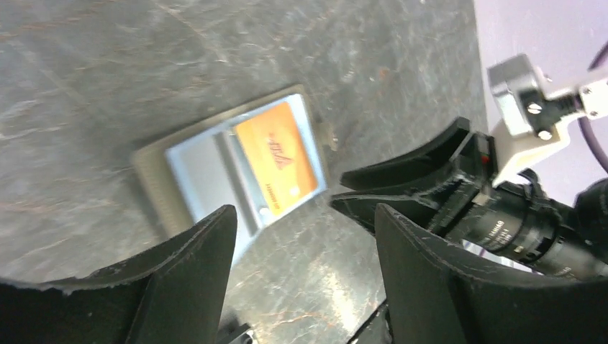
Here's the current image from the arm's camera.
What's the depth of pixel [88, 201] in this frame (centimetres)? Roughly is fine.
19
Identify the one closer to the camera: pixel [311, 95] or pixel [484, 259].
pixel [484, 259]
Need the farther of pixel [27, 268] and pixel [375, 48] from the camera.
pixel [375, 48]
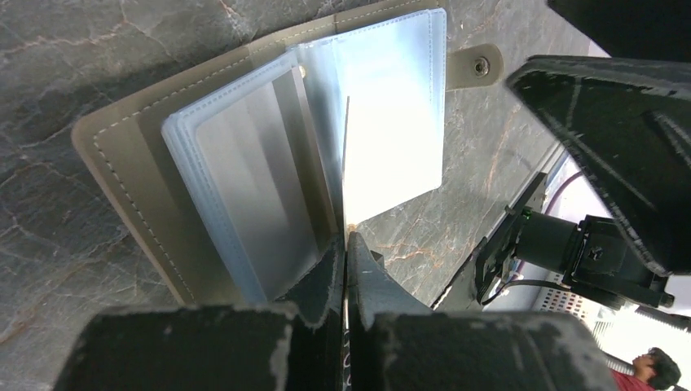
What's the depth of pixel [672, 287] in this frame (centimetres)? Roughly is fine.
32
Identify the one closer to the camera: pixel [254, 183] or pixel [288, 340].
pixel [288, 340]
Need the farther of pixel [274, 265] and pixel [376, 287] from the camera.
pixel [274, 265]
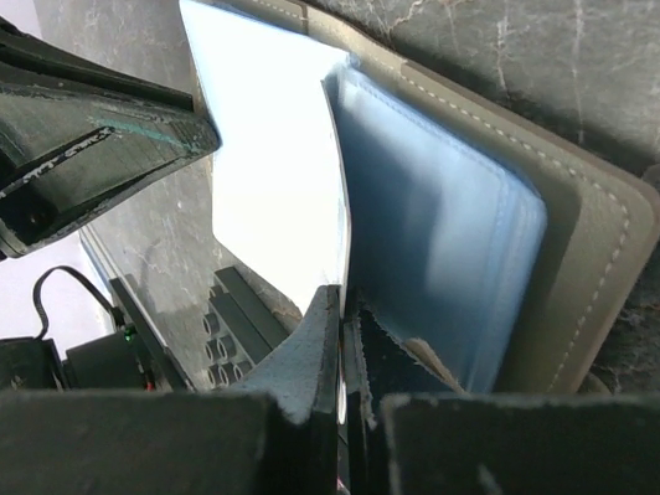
What's the depth of pixel [223, 165] in this frame (centimetres)? Roughly is fine.
20
Identify the one closer to the camera: pixel [608, 211] or pixel [385, 220].
pixel [608, 211]
Need the farther of pixel [455, 83] and pixel [179, 37] from the camera.
pixel [179, 37]
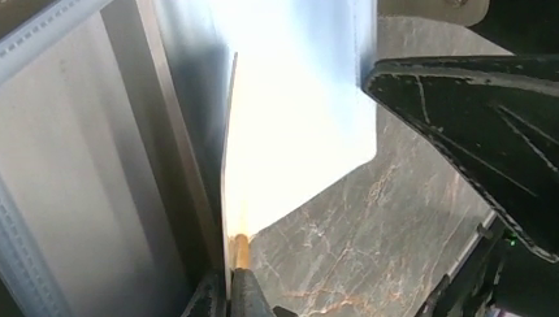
What's the depth of pixel [203, 255] in this frame (centimetres)? Roughly is fine.
13
Identify the one closer to the camera: pixel [112, 243] or pixel [183, 269].
pixel [112, 243]
Need the farther of pixel [333, 98] and pixel [104, 233] from the camera.
pixel [333, 98]
